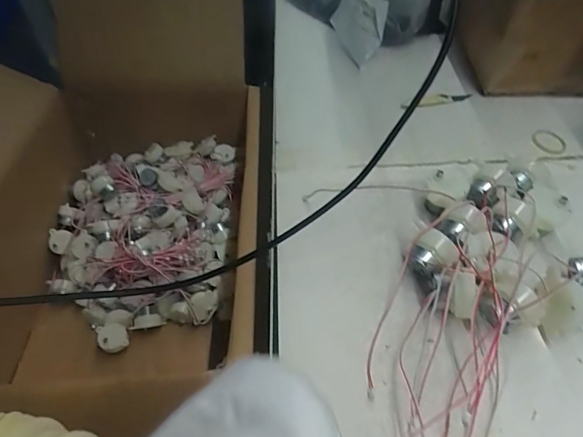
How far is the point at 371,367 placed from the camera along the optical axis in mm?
254

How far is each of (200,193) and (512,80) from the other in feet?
1.330

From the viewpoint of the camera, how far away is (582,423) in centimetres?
23.5

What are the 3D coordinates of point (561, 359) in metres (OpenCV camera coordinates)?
(0.166, 0.087, 0.254)

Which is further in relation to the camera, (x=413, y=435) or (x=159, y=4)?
(x=159, y=4)

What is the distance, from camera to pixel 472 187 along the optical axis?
32.2 centimetres

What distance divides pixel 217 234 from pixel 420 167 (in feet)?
0.933

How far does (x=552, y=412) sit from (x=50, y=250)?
1.886 ft

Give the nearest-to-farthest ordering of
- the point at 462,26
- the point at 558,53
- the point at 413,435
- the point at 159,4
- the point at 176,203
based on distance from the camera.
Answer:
the point at 413,435 → the point at 558,53 → the point at 462,26 → the point at 176,203 → the point at 159,4

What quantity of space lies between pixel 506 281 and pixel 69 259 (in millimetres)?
525

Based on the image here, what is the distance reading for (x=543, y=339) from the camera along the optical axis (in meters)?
0.262

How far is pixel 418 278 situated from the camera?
11.63 inches

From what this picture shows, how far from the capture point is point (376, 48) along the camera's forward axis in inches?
18.94

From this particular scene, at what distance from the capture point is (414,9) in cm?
47.3

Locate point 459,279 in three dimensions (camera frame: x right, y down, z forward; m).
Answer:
(0.104, 0.038, 0.256)

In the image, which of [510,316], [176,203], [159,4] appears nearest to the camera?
[510,316]

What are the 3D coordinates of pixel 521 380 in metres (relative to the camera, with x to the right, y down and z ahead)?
(0.136, 0.096, 0.245)

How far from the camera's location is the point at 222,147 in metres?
0.653

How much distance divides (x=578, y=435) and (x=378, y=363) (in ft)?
0.375

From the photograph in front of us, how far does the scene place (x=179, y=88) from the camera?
1.955 ft

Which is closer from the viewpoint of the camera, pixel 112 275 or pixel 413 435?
pixel 413 435

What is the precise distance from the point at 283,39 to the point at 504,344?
424 millimetres
